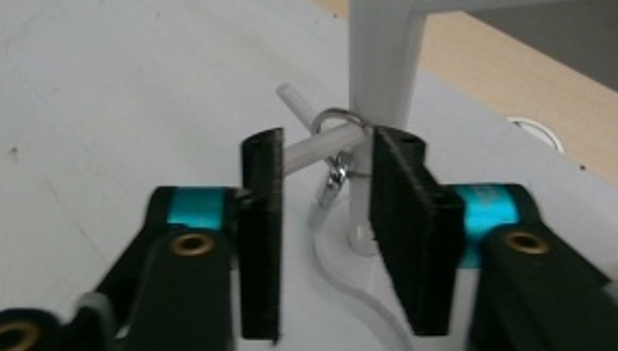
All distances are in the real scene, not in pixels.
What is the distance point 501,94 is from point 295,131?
0.146 m

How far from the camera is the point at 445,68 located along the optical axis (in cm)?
34.5

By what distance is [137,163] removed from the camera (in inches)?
12.37

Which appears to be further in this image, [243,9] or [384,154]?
[243,9]

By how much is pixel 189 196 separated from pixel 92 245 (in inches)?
9.44

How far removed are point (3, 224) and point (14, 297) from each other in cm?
5.4

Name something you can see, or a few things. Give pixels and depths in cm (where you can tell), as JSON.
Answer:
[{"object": "low peg", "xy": [309, 148], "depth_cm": 12.8}, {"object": "metal ring", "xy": [337, 124]}]

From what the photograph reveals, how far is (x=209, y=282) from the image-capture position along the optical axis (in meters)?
0.061

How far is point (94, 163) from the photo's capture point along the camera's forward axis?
1.040 ft

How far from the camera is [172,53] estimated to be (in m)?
0.358

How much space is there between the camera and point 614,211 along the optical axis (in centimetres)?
27.6

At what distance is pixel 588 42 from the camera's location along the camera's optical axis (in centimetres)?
121.4

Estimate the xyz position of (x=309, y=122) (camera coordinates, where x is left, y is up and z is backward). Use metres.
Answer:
(0.000, 0.022, -0.198)

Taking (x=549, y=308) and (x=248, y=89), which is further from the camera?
(x=248, y=89)

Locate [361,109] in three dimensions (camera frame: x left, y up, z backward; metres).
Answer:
(-0.015, 0.020, -0.140)

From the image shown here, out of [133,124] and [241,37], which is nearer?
[133,124]

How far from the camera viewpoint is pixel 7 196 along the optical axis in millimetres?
311

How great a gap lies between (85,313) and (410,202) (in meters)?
0.055
